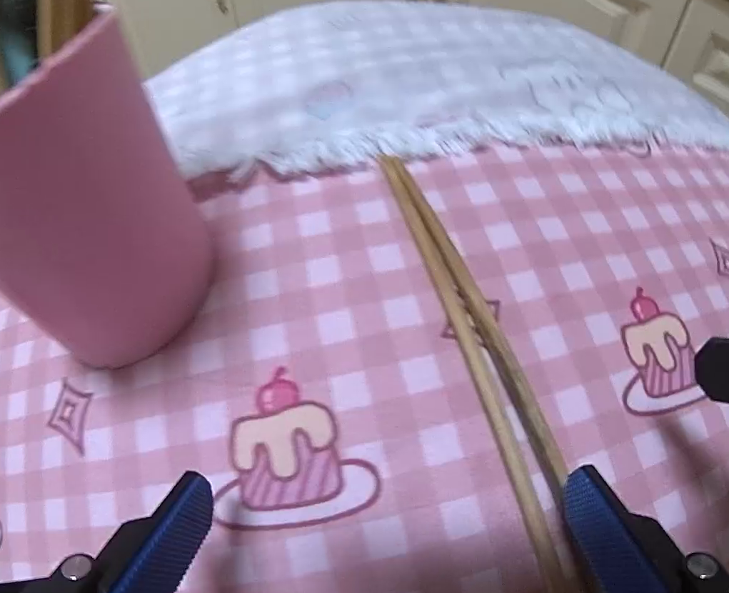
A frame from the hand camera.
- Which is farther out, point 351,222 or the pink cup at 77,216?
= point 351,222
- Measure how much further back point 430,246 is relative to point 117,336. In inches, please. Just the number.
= 1.2
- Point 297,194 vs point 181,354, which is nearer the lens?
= point 181,354
